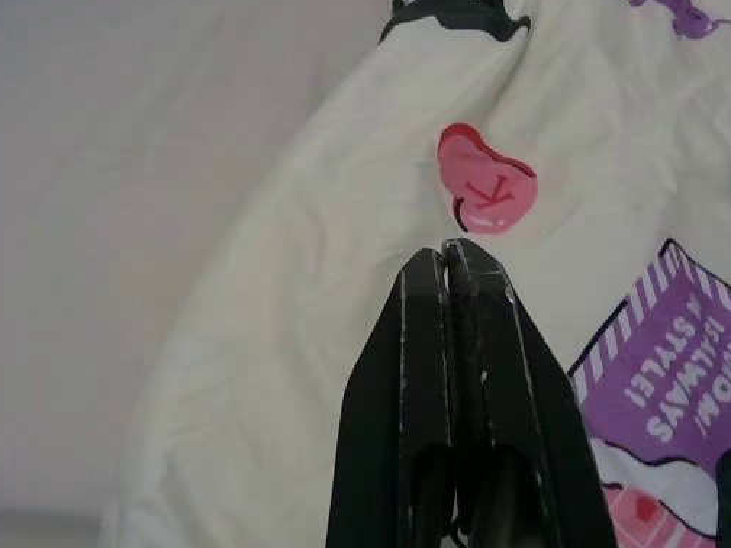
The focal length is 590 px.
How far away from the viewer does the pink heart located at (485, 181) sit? about 0.328 meters
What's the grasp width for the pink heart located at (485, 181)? about 0.056 meters
